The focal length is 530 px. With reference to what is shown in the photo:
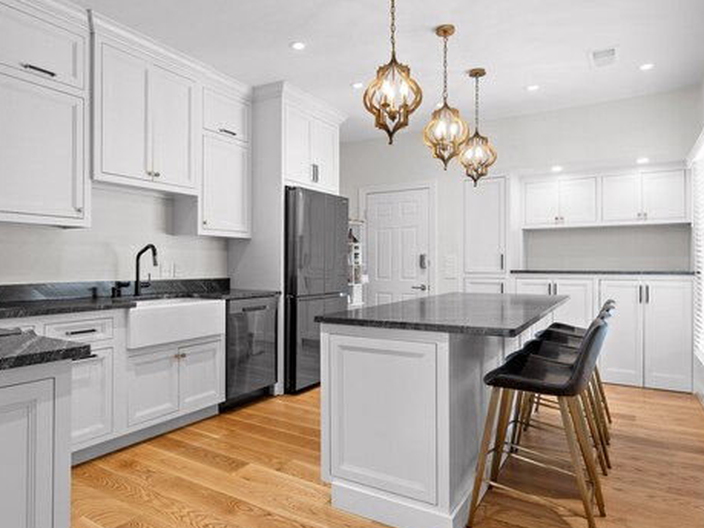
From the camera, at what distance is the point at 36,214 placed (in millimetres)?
2810

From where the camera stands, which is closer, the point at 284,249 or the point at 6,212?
the point at 6,212

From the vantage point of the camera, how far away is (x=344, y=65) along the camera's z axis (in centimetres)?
407

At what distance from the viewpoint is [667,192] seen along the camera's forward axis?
509 centimetres

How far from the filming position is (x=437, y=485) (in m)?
2.16

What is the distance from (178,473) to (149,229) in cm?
191

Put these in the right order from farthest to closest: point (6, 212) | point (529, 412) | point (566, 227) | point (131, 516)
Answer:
1. point (566, 227)
2. point (529, 412)
3. point (6, 212)
4. point (131, 516)

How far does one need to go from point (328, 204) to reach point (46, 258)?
243cm

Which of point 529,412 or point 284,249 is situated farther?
point 284,249

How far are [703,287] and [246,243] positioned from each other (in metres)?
3.60

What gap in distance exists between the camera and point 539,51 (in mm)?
3973

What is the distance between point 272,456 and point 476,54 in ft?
10.3

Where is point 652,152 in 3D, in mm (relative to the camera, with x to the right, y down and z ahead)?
(2696, -1008, 5060)

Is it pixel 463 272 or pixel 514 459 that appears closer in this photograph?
pixel 514 459

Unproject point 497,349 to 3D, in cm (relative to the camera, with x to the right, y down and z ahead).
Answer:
(77, 46, 292)

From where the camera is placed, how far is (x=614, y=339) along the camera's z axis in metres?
5.02

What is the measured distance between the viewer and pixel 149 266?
3.90 m

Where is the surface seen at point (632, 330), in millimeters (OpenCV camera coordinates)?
(2475, 593, 4958)

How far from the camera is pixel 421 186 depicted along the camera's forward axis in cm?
611

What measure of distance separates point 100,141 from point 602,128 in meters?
4.47

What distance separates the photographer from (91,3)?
2.97 m

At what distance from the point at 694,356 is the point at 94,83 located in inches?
201

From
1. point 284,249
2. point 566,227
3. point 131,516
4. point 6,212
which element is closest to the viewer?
point 131,516
